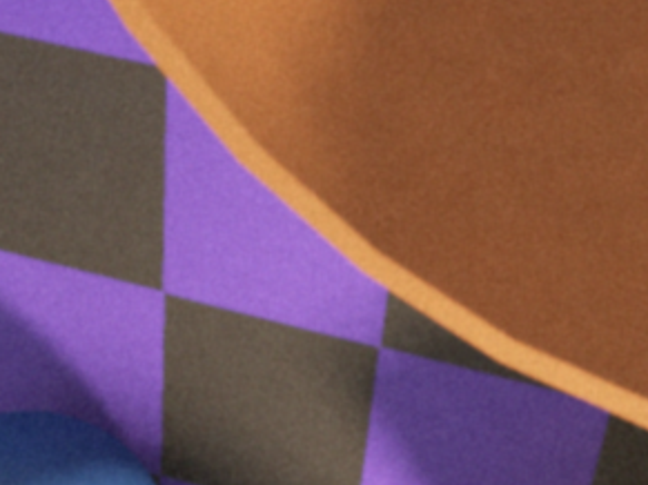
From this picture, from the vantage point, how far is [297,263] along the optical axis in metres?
0.196

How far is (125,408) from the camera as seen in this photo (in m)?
0.224

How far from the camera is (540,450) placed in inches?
7.56

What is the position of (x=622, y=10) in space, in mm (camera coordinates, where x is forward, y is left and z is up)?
(139, -41, 32)

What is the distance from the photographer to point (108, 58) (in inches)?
7.66

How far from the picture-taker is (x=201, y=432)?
219 mm

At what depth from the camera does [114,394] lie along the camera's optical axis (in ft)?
0.734

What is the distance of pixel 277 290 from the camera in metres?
0.200

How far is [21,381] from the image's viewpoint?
0.231m

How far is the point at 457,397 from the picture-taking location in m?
0.194
